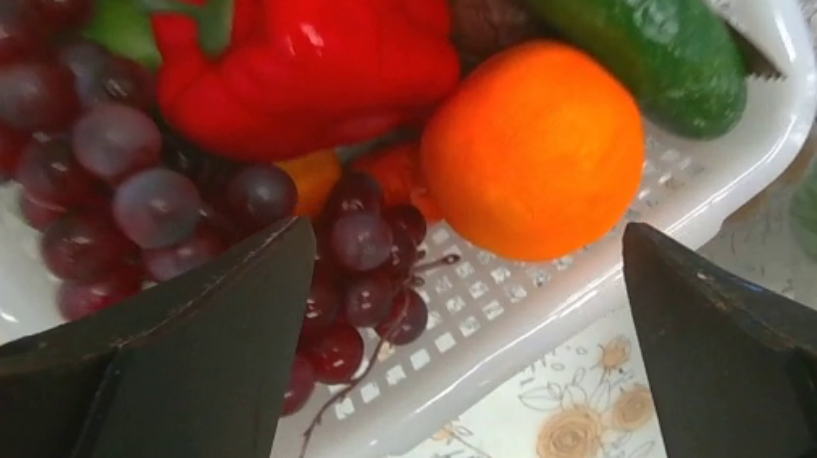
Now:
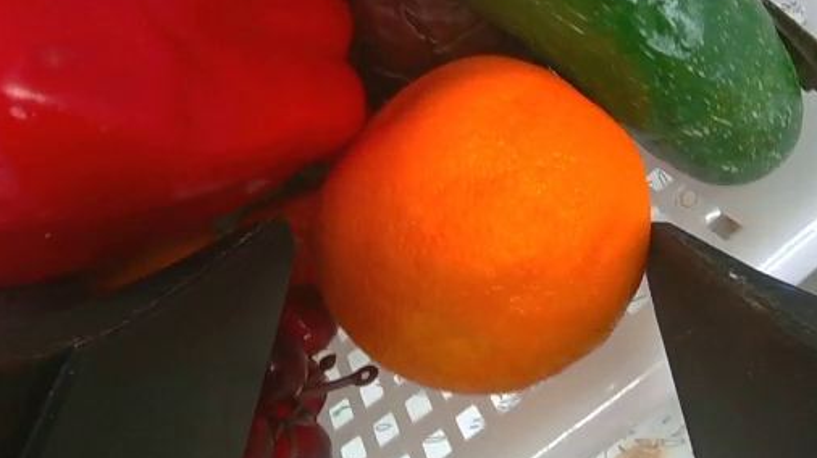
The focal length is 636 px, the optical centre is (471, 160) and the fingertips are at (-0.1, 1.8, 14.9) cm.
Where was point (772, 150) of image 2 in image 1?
[727, 110]
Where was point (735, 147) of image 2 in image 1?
[701, 106]
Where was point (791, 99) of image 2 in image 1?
[738, 74]
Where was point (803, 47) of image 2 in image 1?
[744, 43]
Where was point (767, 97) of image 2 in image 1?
[721, 71]
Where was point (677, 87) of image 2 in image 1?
[661, 62]
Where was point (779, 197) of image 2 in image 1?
[730, 147]
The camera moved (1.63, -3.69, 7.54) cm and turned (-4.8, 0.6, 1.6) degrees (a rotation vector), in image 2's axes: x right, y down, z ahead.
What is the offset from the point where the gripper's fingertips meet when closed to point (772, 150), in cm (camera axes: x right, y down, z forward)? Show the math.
Match in image 1: (727, 110)
Lens distortion: small
With the camera's turn undone = (727, 110) rotated by (4.8, -0.6, -1.6) degrees = (720, 49)
Disparity in y = 49 − 150 = -101 px
Pixels from centre = 49 − 160 = -111 px
Depth = (focal length × move down − pixels from centre × move ahead) ÷ disparity = (636 × (-3.69) − (-111) × 7.54) ÷ (-101) = (-2346.84 − (-836.94)) ÷ (-101) = -1509.9 ÷ (-101) = 14.9 cm
Right of the camera = (x − centre x) × depth ÷ focal length = (772 − 471) × 14.9 ÷ 636 = 7.1 cm
Down from the camera = (y − centre y) × depth ÷ focal length = (150 − 160) × 14.9 ÷ 636 = -0.2 cm
Offset = (right, down, depth) − fingertips = (7.1, -0.2, 14.9) − (-0.1, 1.8, 14.9) = (7.2, -2.0, 0.0) cm
Would the fingertips close on that exact spot? no
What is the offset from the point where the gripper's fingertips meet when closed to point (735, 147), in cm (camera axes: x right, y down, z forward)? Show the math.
Match in image 1: (701, 106)
Lens distortion: small
With the camera's turn undone = (701, 106) rotated by (4.8, -0.6, -1.6) degrees = (694, 46)
Disparity in y = 46 − 147 = -101 px
Pixels from centre = 46 − 160 = -114 px
Depth = (focal length × move down − pixels from centre × move ahead) ÷ disparity = (636 × (-3.69) − (-114) × 7.54) ÷ (-101) = (-2346.84 − (-859.56)) ÷ (-101) = -1487.28 ÷ (-101) = 14.7 cm
Right of the camera = (x − centre x) × depth ÷ focal length = (735 − 471) × 14.7 ÷ 636 = 6.1 cm
Down from the camera = (y − centre y) × depth ÷ focal length = (147 − 160) × 14.7 ÷ 636 = -0.3 cm
Offset = (right, down, depth) − fingertips = (6.1, -0.3, 14.7) − (-0.1, 1.8, 14.9) = (6.2, -2.1, -0.2) cm
Would the fingertips close on that exact spot? no
